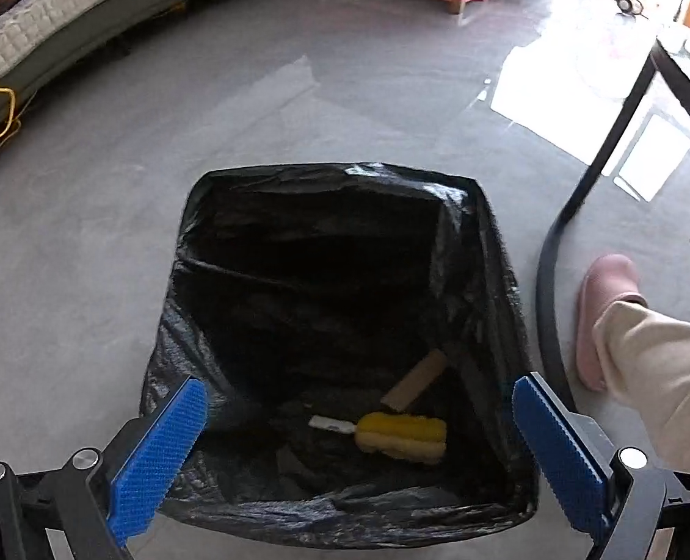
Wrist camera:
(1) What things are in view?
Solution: Black bin liner, yellow item with white stick, brown strip, gripper fingers, pink shoe, trouser leg, black hose-like strip, yellow cord, grey floor
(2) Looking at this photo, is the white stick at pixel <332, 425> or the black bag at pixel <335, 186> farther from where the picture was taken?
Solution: white stick
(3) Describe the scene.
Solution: A gripper with two blue-padded fingers is held over an open container lined with a black plastic bag, with a few items at the bottom. It stands on a shiny grey floor with bright light reflecting off it. A person's leg and pink shoe are visible on the right.
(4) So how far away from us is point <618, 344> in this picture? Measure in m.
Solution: 0.400
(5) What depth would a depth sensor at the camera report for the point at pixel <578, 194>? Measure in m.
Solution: 0.571
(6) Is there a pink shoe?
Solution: Yes, a pink shoe is on the right.
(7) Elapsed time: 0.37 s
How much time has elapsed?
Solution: The elapsed time is 0.37 s.
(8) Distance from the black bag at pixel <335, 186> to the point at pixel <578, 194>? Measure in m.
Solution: 0.476
